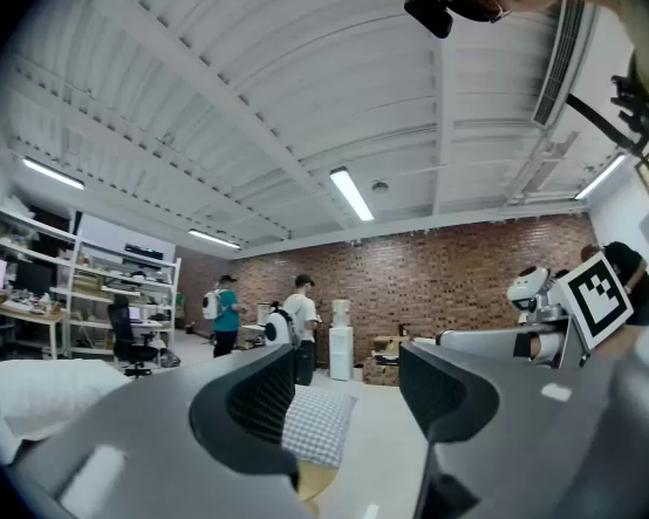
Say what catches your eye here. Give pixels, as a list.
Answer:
- checked pillow (318, 427)

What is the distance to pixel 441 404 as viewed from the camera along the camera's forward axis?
60 mm

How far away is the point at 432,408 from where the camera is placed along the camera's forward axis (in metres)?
0.065

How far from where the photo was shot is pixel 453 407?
0.169 ft

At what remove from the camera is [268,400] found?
0.289 ft
